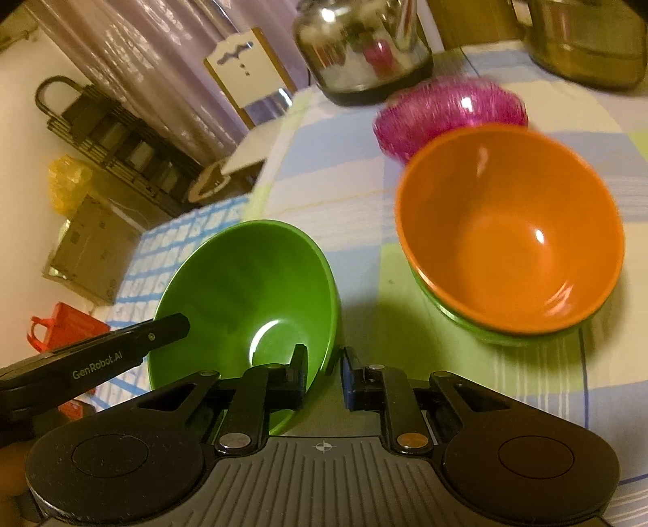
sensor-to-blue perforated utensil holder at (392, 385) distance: not found
depth of the orange bowl at (510, 231): 20.4 cm
